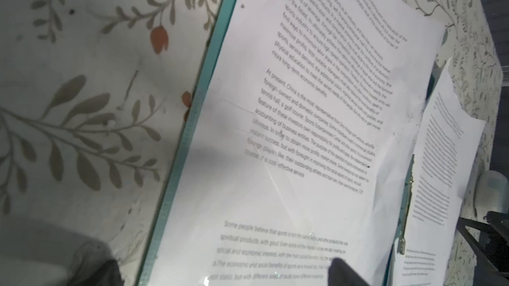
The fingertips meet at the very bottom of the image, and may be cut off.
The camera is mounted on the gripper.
The lateral correction needed for the sheet located at x=302, y=144 is to the right.
Ignoring sideways offset, the sheet located at x=302, y=144 is ahead of the fingertips along the gripper's axis by 8 cm.
The up/down move of the end effector in its own frame that lines it up with the sheet located at x=302, y=144 is 1 cm up.
